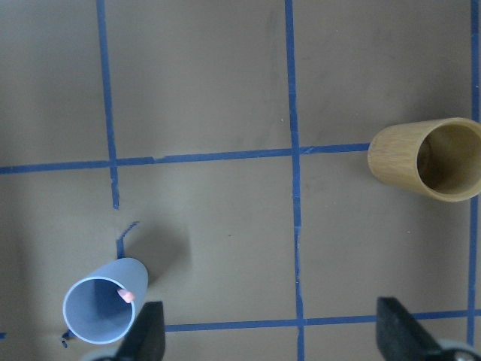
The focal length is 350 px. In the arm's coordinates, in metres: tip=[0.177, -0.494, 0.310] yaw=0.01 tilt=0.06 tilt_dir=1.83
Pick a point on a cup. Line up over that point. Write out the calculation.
Cup: at (104, 301)
Going straight down, the gripper lands at: (255, 211)
Error right in the picture ≈ -0.196 m
Error up in the picture ≈ -0.105 m
Picture right, in the arm's axes = (cos(yaw), sin(yaw)) = (cos(0.01), sin(0.01)) = (1.000, 0.010)
Picture up, in the arm's axes = (-sin(yaw), cos(yaw)) = (-0.010, 1.000)
Move = error right × picture right + error up × picture up = -0.196 × (1.000, 0.010) + (-0.105) × (-0.010, 1.000) = (-0.195, -0.107) m
New position = tip + move = (0.177, -0.494) + (-0.195, -0.107) = (-0.018, -0.601) m
Distance to move = √((-0.195)² + (-0.107)²) = 0.222 m
Lined up before the move (within 0.02 m)? 0.222 ≥ 0.02, so no
